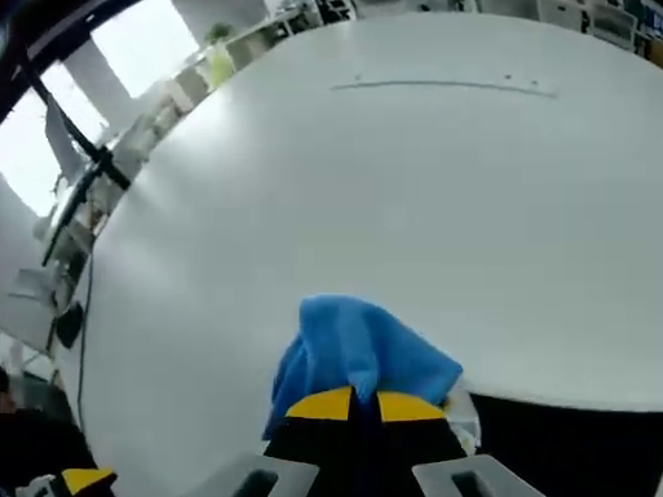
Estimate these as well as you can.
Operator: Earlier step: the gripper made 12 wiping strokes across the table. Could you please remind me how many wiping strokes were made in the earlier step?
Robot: 12 strokes
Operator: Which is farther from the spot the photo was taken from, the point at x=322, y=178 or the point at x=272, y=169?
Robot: The point at x=272, y=169
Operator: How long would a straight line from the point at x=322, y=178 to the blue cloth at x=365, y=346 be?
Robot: 15.7 centimeters
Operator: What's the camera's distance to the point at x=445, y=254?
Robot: 15.5 centimeters
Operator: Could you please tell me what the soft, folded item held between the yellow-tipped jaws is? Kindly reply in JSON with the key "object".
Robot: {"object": "cloth"}
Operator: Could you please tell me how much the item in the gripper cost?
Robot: The photo can't show its price.
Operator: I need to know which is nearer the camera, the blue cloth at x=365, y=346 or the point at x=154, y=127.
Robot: The blue cloth at x=365, y=346
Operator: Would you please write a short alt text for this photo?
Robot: A gripper with yellow and black jaws holds a blue cloth over a large white table.
